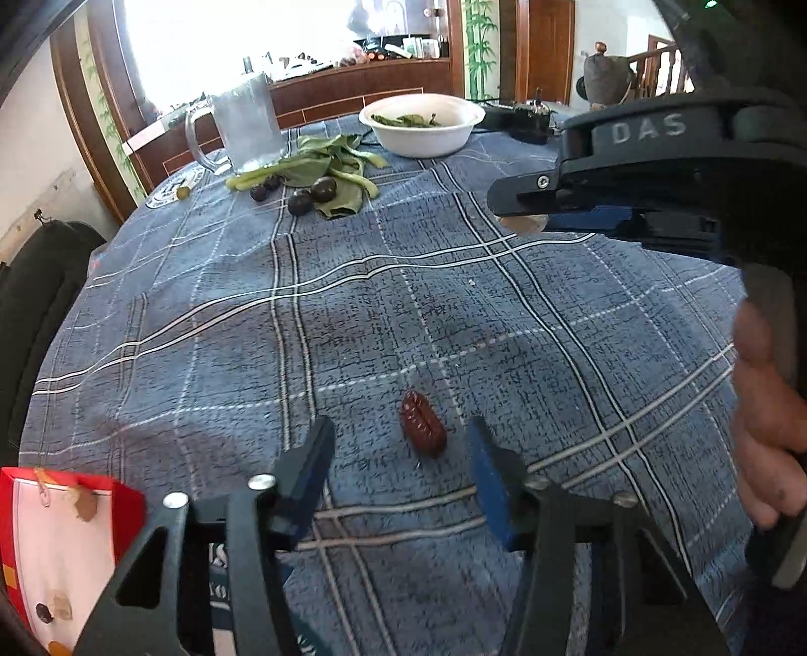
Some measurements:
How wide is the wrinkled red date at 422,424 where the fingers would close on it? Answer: Around 17mm
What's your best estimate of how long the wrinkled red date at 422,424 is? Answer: Around 31mm
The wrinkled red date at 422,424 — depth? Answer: Around 131mm
